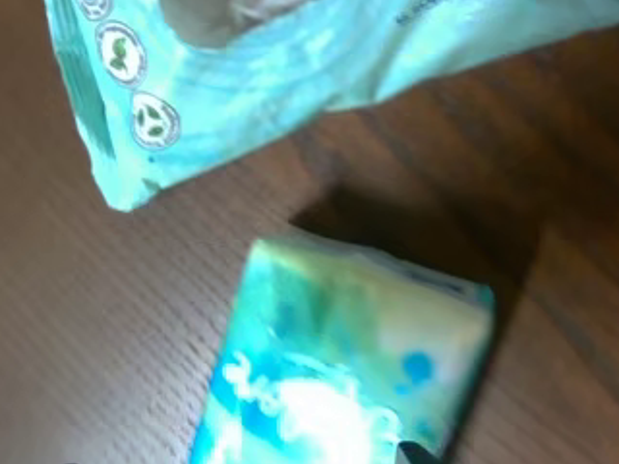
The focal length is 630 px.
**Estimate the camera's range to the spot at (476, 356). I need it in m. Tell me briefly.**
The spot at (476, 356) has a depth from the camera of 0.127 metres.

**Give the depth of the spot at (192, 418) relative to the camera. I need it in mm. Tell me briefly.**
Seen from the camera, the spot at (192, 418) lies at a depth of 172 millimetres.

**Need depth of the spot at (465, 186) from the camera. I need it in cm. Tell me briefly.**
The range from the camera to the spot at (465, 186) is 15.0 centimetres.

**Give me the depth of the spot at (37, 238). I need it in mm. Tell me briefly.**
Seen from the camera, the spot at (37, 238) lies at a depth of 180 millimetres.

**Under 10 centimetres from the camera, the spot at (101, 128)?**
No

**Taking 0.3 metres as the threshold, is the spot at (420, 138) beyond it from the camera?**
No

